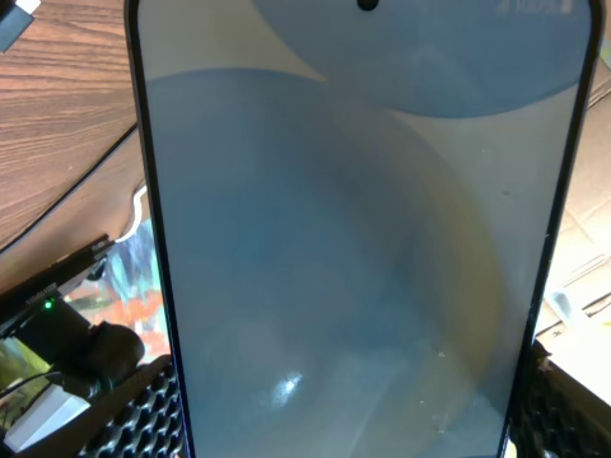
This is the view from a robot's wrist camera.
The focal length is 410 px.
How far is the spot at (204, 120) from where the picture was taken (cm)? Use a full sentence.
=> Along the camera's viewing axis, the spot at (204, 120) is 7.4 cm out.
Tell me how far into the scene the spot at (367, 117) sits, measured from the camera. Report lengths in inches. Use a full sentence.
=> The spot at (367, 117) lies at roughly 2.8 in from the camera.
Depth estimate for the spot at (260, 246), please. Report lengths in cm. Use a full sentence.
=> The distance from the camera to the spot at (260, 246) is 8.0 cm.
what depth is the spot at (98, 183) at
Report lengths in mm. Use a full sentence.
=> The estimated depth of the spot at (98, 183) from the camera is 434 mm.
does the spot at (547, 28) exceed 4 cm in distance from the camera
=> yes
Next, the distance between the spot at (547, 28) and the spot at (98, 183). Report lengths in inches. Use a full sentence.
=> The distance from the spot at (547, 28) to the spot at (98, 183) is 17.6 in.
